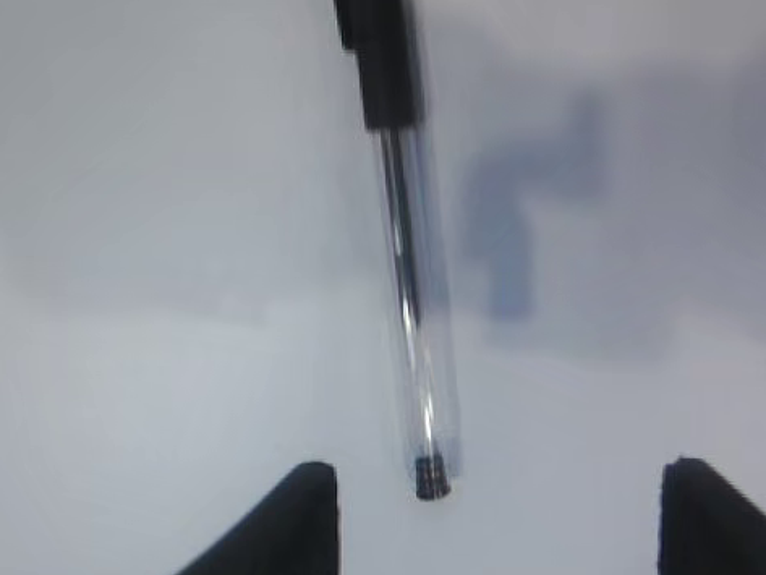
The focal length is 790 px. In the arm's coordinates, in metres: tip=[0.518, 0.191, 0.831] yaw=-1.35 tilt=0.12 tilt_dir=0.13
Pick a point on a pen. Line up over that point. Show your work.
Pen: at (373, 10)
Spot straight below the gripper: (492, 383)
Offset right in the image ≈ -0.023 m
Offset up in the image ≈ 0.078 m
Image right, in the arm's axes = (cos(yaw), sin(yaw)) = (cos(-1.35), sin(-1.35)) = (0.219, -0.976)
Image up, in the arm's axes = (-sin(yaw), cos(yaw)) = (0.976, 0.219)
Move = offset right × image right + offset up × image up = -0.023 × (0.219, -0.976) + 0.078 × (0.976, 0.219) = (0.071, 0.040) m
Target = tip + move = (0.518, 0.191) + (0.071, 0.040) = (0.589, 0.231) m
Distance to move = √(0.071² + 0.040²) = 0.081 m
Lined up to begin with (within 0.02 m)? 0.081 ≥ 0.02, so no
